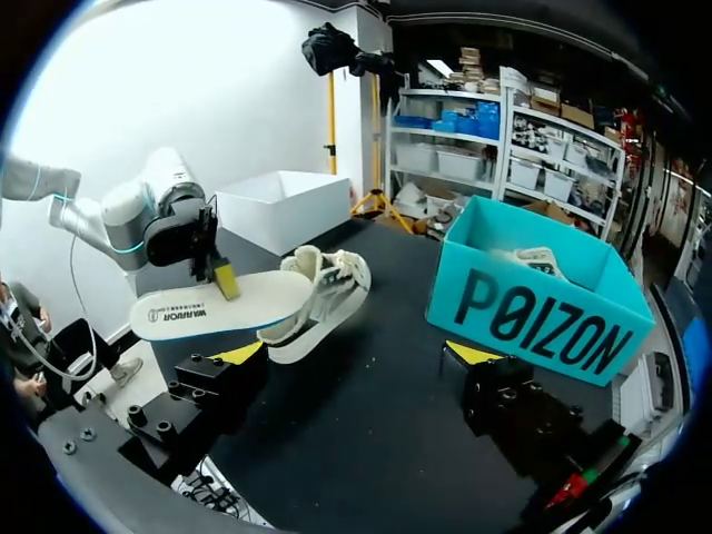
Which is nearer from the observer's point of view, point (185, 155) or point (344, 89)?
point (185, 155)

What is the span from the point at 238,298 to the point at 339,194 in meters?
0.50

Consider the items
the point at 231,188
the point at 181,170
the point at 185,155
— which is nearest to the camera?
the point at 181,170

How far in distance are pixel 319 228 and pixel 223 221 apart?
0.38 m

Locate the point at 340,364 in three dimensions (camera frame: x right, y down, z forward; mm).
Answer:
(-25, 143, 317)

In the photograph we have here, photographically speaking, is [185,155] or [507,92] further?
[507,92]

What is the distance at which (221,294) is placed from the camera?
0.814 feet

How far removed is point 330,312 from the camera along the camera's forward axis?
14.14 inches

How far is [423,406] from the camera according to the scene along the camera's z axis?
0.25 meters

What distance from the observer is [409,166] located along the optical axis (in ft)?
7.16

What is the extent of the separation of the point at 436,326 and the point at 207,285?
13.82 inches

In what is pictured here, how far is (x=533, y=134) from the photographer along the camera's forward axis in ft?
4.31

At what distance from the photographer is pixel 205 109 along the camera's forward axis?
1038 mm

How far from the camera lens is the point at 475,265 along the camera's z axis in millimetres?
282

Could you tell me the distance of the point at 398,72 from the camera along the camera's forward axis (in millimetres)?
1932

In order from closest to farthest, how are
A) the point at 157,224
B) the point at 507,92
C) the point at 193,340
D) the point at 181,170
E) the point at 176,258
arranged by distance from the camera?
the point at 157,224
the point at 176,258
the point at 181,170
the point at 193,340
the point at 507,92

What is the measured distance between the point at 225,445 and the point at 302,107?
2149 millimetres

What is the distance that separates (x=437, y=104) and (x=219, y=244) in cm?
273.9

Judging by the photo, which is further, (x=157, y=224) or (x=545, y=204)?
(x=545, y=204)

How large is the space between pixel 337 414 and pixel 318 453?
0.193 feet

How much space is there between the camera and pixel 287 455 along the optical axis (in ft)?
0.65

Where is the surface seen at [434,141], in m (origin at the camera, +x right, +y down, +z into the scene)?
(0.795, -1.281, 2.121)

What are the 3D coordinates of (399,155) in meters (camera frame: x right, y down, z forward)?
(0.427, -1.120, 2.197)
